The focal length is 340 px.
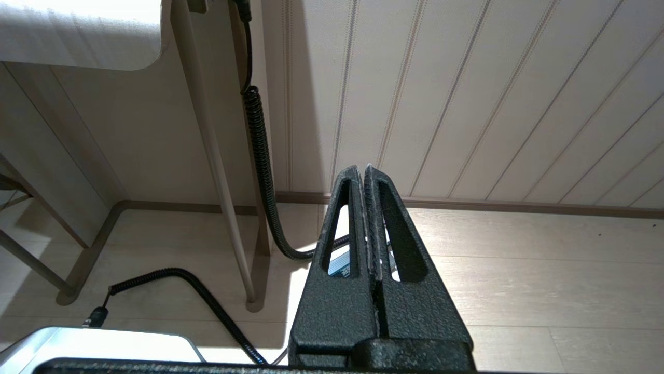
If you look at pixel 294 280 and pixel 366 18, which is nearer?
pixel 366 18

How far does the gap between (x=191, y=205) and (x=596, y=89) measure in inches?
44.69

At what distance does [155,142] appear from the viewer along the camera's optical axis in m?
0.86

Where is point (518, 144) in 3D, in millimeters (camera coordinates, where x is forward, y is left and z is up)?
(919, -516, 116)

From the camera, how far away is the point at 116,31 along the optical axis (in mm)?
288

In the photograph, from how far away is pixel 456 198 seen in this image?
1.13 meters

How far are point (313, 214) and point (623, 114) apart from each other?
87.6cm

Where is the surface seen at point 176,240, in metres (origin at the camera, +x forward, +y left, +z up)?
(0.970, 0.458, -0.158)

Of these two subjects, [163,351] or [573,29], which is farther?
[573,29]

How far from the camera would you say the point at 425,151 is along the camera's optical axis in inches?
36.64

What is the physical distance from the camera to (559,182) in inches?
41.78

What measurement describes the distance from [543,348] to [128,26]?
3.535 ft

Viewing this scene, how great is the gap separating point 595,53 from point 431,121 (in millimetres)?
357

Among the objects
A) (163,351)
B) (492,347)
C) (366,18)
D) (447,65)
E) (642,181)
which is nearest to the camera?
(163,351)

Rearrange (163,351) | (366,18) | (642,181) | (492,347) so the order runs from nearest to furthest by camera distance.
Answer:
(163,351)
(366,18)
(492,347)
(642,181)

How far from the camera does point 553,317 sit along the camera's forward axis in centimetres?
90.7

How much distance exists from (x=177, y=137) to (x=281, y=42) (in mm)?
392

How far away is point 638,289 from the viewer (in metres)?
0.98

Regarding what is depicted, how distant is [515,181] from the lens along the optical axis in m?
1.05

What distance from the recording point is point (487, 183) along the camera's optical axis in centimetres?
106.2

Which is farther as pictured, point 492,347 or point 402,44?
point 492,347

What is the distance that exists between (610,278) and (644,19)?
0.74 meters

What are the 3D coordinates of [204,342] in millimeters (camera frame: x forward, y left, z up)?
(823, 320, -387)
